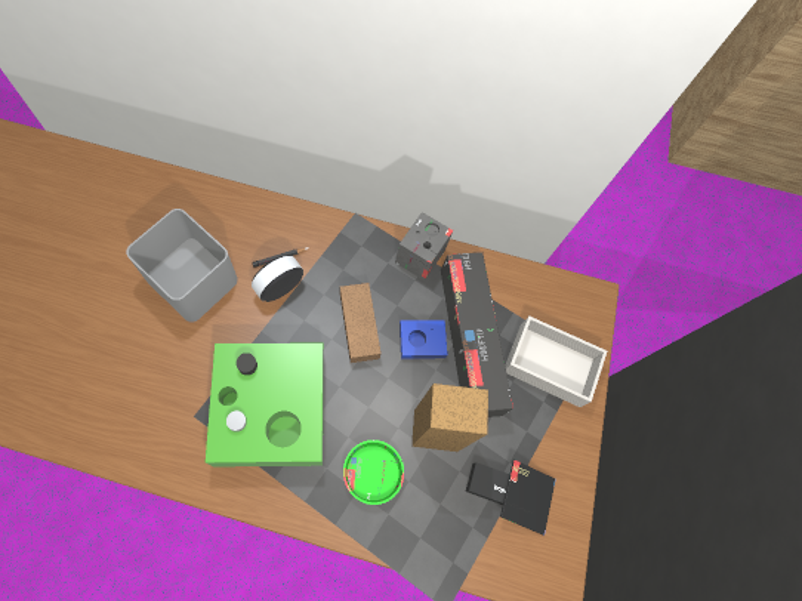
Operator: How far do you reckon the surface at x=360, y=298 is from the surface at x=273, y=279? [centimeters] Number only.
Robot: 15
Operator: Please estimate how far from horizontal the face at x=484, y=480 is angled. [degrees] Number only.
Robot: 0
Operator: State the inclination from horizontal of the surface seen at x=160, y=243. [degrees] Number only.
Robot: 90
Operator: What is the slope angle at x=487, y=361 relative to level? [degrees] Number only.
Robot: 0
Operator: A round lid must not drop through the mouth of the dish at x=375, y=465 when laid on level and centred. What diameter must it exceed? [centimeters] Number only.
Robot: 9
